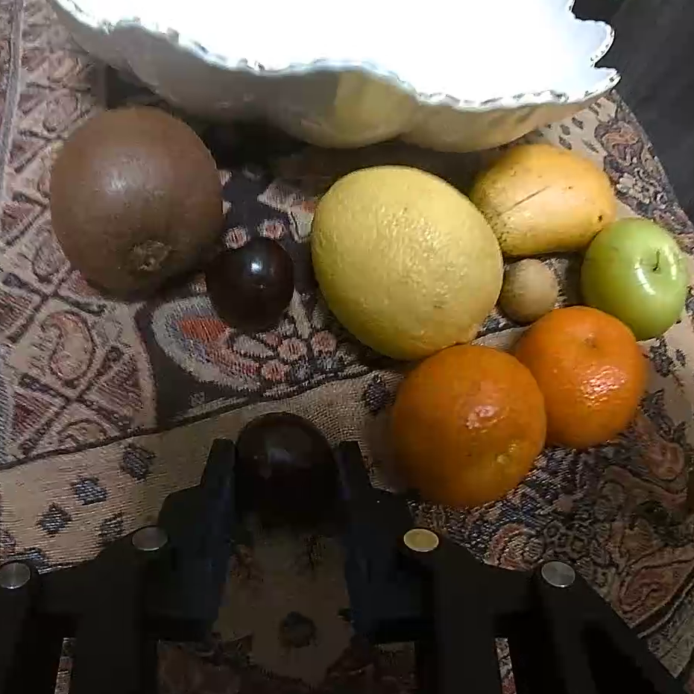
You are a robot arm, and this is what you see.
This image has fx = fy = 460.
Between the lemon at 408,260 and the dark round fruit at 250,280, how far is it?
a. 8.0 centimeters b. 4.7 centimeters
b
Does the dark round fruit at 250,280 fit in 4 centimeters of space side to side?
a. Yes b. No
a
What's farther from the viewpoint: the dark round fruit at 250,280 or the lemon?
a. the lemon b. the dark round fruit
b
